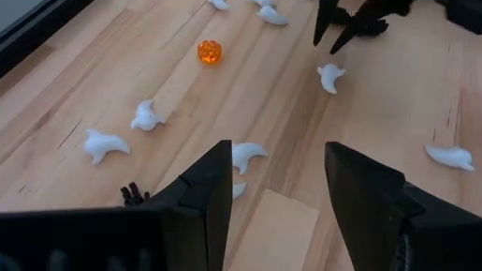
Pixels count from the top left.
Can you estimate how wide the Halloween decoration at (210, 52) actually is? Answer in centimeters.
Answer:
2.2 cm
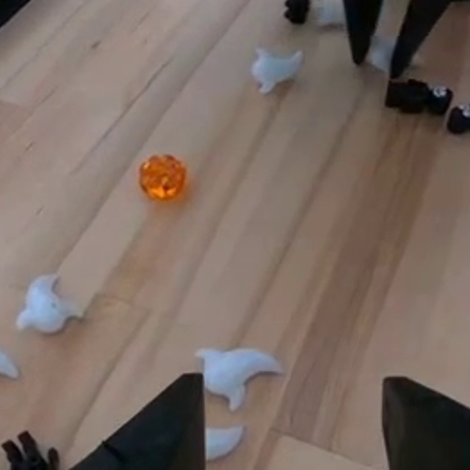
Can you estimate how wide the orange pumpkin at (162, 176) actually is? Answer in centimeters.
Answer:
2.2 cm
